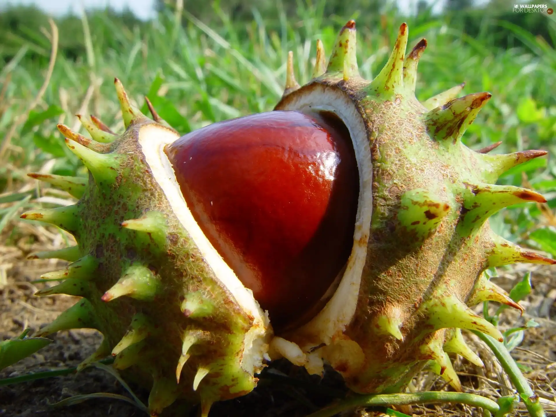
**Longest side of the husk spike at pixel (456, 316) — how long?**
1.3 cm

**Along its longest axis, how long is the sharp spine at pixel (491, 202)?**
1.2 cm

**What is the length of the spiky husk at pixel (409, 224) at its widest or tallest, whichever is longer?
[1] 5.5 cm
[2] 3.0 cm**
[1]

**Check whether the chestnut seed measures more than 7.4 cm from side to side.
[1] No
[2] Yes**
[1]

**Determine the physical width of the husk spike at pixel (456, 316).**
0.4 cm

